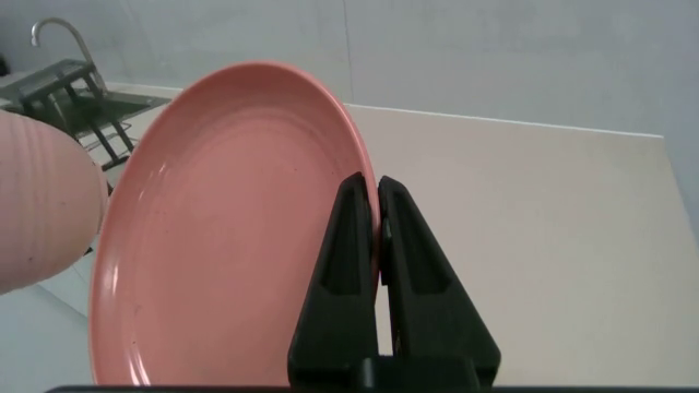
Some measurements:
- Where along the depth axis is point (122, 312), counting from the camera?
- ~183 mm
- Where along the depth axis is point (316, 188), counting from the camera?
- ~146 mm
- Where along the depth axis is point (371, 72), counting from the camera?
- ~853 mm
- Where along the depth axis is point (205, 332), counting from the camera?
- ~163 mm
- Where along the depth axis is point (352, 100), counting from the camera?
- ~924 mm
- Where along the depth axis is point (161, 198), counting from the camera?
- ~188 mm
